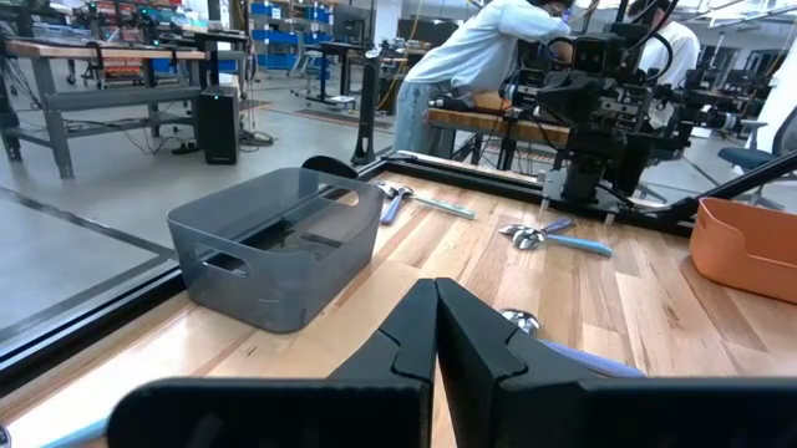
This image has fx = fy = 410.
Q: How far is the grey bin near 275,237 from where the picture was taken?
A: Estimated at 19.2 inches.
Q: Please report the distance between the lens and the light blue handle near 577,243.
A: That's 22.4 inches.
Q: Can you measure the light blue handle near 577,243 to the grey bin near 275,237?
A: 16.1 inches or so.
Q: Give me the width of the grey bin near 275,237, please.
A: The grey bin near 275,237: about 7.7 inches.
